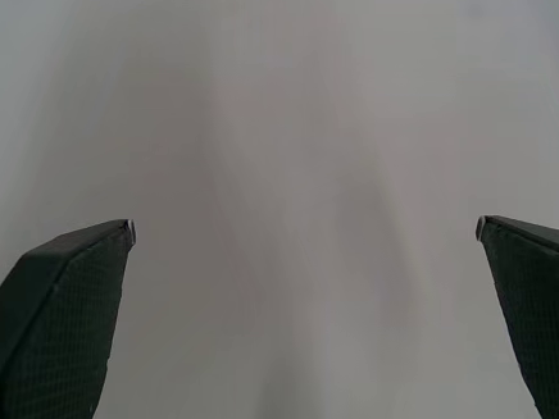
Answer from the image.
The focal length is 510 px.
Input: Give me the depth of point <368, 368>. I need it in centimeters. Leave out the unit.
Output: 13.8
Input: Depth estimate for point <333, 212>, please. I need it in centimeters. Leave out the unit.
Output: 16.4
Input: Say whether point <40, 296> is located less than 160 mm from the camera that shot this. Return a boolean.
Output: true
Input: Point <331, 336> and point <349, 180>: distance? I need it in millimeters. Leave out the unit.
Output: 54
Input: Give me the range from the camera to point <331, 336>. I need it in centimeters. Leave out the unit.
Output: 14.3
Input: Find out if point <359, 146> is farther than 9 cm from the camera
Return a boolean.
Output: true
